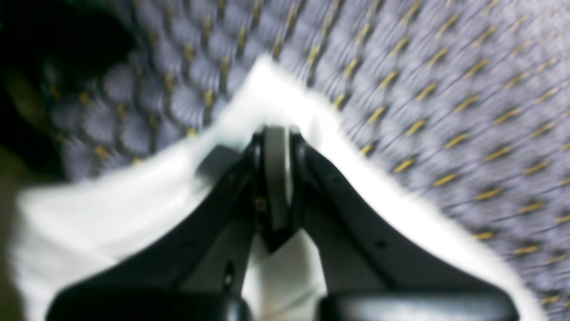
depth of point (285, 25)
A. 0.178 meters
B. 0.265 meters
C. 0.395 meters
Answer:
A
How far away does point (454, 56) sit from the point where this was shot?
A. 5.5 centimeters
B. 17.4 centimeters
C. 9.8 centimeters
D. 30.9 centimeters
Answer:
B
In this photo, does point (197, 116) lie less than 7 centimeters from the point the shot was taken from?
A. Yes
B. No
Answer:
B
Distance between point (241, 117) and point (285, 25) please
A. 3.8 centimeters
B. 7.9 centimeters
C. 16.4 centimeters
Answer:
B
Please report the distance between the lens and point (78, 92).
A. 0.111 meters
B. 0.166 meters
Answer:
B
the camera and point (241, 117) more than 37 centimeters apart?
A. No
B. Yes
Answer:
A
